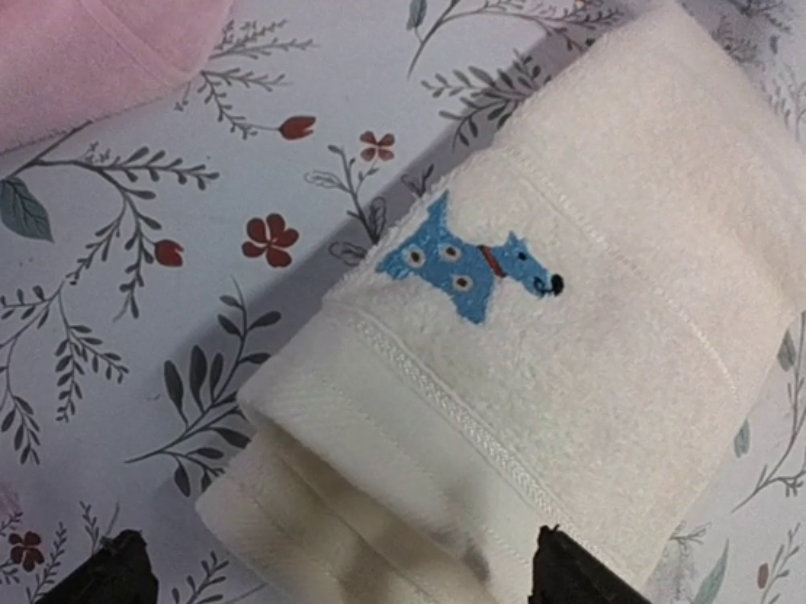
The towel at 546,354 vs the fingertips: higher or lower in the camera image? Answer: higher
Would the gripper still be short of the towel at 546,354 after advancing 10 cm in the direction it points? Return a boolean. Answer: false
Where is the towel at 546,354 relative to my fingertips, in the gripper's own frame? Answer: right: 2.0 in / up: 1.0 in / forward: 1.6 in
